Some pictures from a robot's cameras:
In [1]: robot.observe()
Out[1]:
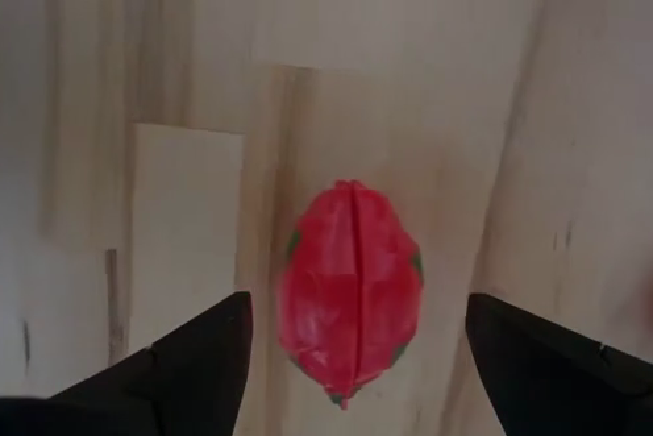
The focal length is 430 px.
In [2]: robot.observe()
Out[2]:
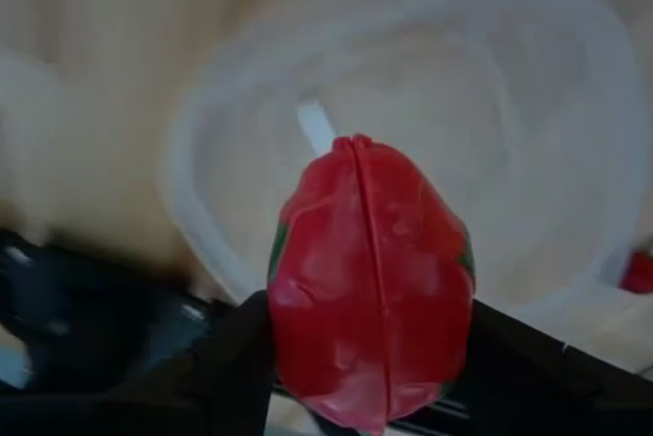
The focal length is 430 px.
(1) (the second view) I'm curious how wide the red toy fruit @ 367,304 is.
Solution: 40 mm
